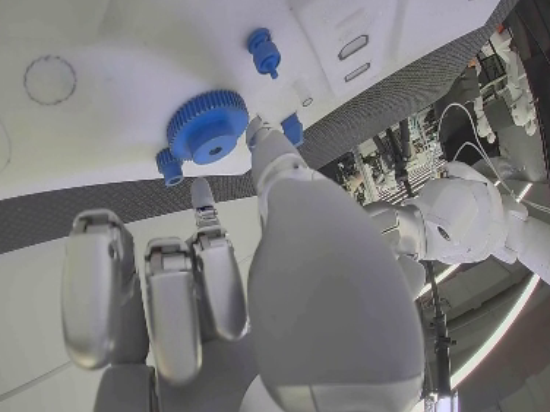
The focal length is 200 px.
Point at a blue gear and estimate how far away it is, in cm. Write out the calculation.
Location: (205, 129)
Edge pixels: (170, 146), (246, 108)
Apparent size = √((246 - 170)² + (146 - 108)²) = 85 px
Actual size ≈ 5.7 cm
Depth = focal length × actual size / apparent size = 200 × 5.7 / 85 = 13.4 cm
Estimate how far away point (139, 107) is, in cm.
9.4
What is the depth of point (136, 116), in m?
0.10
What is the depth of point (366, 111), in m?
0.29
